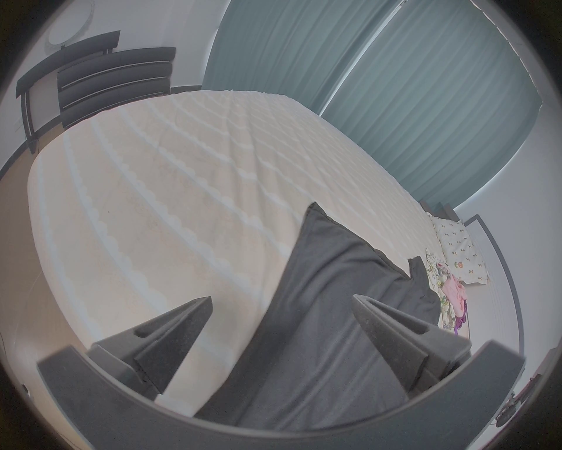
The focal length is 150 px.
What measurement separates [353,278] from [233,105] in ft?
2.06

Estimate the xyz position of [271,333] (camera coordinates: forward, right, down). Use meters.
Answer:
(0.143, -0.009, 0.117)

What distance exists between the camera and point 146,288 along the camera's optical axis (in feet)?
0.39

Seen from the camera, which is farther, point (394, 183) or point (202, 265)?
point (394, 183)

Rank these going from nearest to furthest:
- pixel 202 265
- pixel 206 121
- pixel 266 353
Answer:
pixel 266 353
pixel 202 265
pixel 206 121

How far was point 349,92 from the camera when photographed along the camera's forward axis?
1.00 meters

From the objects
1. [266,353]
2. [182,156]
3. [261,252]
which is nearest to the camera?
[266,353]

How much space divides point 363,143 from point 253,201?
4.976ft

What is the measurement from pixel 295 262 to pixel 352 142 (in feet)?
3.65

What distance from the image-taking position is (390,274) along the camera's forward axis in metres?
0.30

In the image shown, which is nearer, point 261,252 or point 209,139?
point 261,252

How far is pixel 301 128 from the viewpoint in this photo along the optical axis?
1.909 ft

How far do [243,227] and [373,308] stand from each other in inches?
7.03

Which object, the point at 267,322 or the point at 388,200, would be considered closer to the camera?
the point at 267,322

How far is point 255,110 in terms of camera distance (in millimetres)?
492

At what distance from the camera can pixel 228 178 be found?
0.25m

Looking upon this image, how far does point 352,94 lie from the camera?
100.4 cm

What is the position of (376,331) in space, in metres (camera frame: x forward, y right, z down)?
(0.060, 0.049, 0.054)

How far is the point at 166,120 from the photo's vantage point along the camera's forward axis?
0.26m

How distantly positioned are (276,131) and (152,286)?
500 mm

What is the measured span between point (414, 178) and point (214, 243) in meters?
1.85

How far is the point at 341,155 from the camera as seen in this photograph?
0.61 meters

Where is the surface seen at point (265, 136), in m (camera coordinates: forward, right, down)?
(0.394, -0.042, -0.253)
